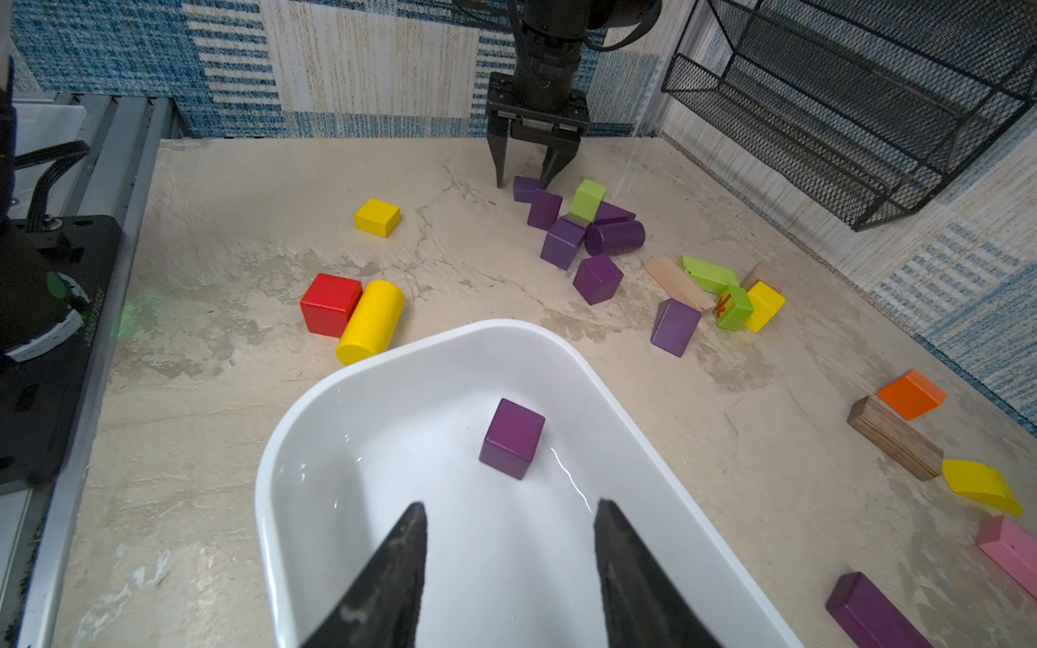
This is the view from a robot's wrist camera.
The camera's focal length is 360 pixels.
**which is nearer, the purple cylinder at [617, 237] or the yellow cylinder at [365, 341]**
the yellow cylinder

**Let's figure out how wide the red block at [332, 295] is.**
3 centimeters

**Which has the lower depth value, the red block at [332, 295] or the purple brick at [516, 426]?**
the purple brick

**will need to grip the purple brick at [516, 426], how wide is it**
3 centimeters

